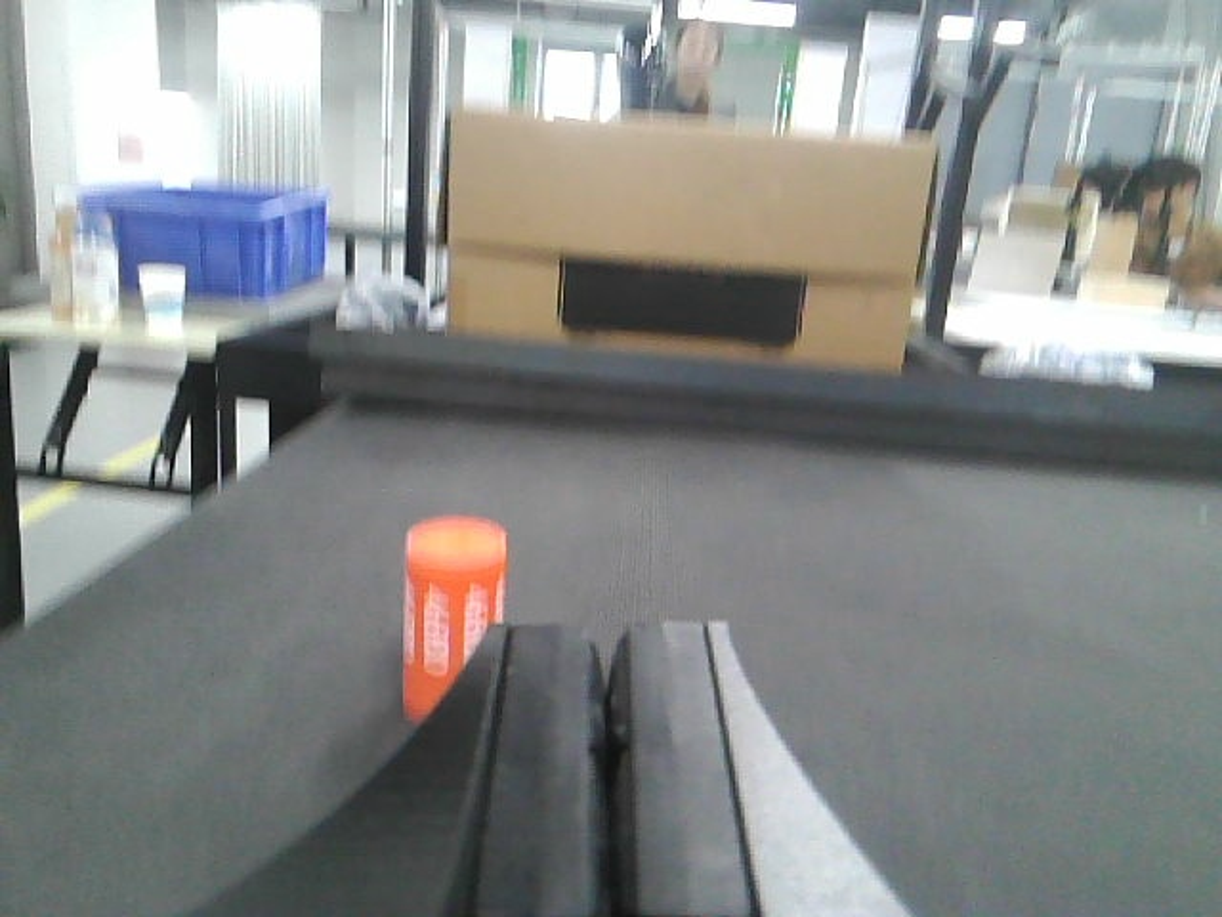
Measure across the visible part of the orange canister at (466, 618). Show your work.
True span ≈ 4.3 cm
Opposite edges: (403, 617), (500, 619)
Span in pixels = √((500 − 403)² + (619 − 617)²) = 97 px
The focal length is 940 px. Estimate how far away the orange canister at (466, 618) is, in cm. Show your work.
Distance from the camera = focal length × true span ÷ span in pixels = 940 × 4.3 ÷ 97 = 41.7 cm
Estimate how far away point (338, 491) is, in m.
0.718
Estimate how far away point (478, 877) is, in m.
0.072
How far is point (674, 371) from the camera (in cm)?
91.6
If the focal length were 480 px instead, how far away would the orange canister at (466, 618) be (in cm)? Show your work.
Distance from the camera = focal length × true span ÷ span in pixels = 480 × 4.3 ÷ 97 = 21.3 cm
